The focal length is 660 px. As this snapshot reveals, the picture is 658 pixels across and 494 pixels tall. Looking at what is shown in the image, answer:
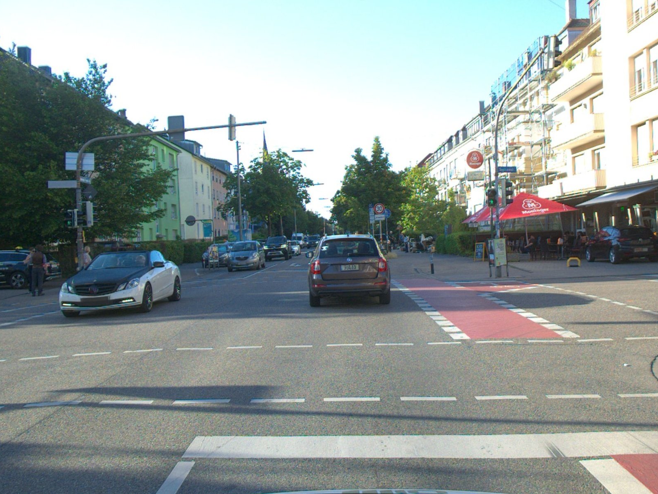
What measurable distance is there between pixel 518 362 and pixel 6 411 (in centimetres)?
533

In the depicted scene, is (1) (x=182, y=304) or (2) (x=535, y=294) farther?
(1) (x=182, y=304)

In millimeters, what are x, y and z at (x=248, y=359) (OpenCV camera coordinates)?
(-991, 1317, 8251)

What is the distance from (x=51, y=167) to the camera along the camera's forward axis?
29.7 m

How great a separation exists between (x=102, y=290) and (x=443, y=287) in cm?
851

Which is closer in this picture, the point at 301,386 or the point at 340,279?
the point at 301,386

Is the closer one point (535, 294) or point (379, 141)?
point (535, 294)

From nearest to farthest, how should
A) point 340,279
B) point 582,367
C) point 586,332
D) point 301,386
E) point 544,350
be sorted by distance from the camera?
point 301,386 < point 582,367 < point 544,350 < point 586,332 < point 340,279

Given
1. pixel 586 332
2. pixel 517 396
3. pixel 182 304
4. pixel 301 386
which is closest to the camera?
pixel 517 396

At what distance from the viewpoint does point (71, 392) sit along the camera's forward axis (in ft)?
22.1

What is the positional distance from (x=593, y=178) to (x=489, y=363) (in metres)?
28.9

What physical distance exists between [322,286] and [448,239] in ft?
93.3

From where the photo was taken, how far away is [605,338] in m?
9.06

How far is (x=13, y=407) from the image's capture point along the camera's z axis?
20.4 ft

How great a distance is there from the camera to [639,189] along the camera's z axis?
24.8 m

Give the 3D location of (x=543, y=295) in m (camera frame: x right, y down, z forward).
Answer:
(4.72, 1.02, 14.45)

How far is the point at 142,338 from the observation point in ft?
34.8

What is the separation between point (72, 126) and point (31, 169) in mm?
2612

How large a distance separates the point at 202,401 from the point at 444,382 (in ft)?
7.96

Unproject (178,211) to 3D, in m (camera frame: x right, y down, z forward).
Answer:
(-17.45, -3.89, 78.15)

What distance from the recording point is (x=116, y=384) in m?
6.95

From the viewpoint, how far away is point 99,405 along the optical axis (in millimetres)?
6145

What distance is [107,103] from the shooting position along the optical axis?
1273 inches
